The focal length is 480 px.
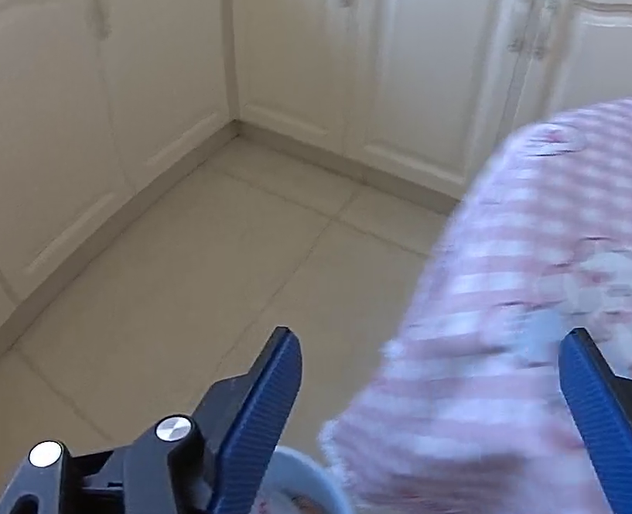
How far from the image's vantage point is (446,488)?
0.943ft

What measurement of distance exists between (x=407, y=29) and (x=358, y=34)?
13.2cm

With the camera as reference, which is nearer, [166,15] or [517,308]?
[517,308]

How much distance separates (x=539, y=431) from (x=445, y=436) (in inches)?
2.87

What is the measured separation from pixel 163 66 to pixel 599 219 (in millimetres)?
1131

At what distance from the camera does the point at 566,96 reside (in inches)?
33.70

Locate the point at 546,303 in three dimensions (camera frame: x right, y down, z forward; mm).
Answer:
(116, 26, 224)

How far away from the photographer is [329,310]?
1096 millimetres

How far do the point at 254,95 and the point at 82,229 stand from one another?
0.64 meters

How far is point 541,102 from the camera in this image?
898 millimetres

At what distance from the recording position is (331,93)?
121.3 cm

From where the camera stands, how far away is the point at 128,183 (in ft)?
3.94

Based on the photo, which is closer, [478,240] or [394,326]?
[478,240]

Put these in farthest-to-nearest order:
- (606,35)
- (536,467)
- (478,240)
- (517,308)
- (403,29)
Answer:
(403,29)
(606,35)
(478,240)
(517,308)
(536,467)

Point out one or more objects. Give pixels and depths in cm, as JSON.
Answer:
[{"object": "pink checked cloth", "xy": [623, 330], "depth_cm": 21.0}]

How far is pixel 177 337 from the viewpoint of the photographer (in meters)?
1.05

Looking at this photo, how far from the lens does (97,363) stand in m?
1.00

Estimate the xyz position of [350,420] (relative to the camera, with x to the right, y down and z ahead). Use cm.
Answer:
(2.5, 14.6, 41.1)
